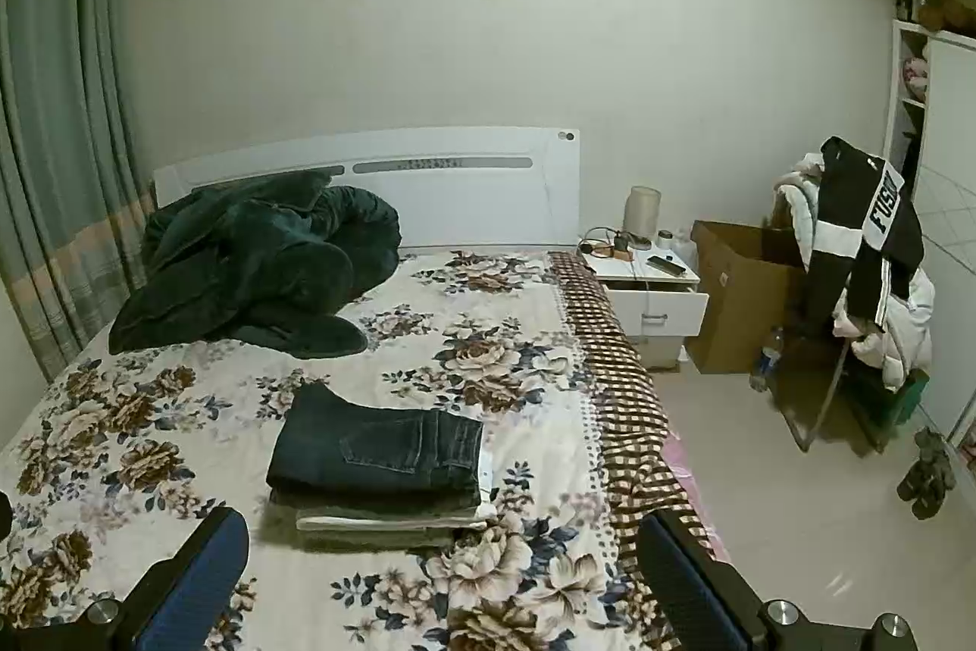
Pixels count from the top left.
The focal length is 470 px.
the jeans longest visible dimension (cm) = 33
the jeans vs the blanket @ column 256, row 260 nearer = jeans
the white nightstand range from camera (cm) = 174
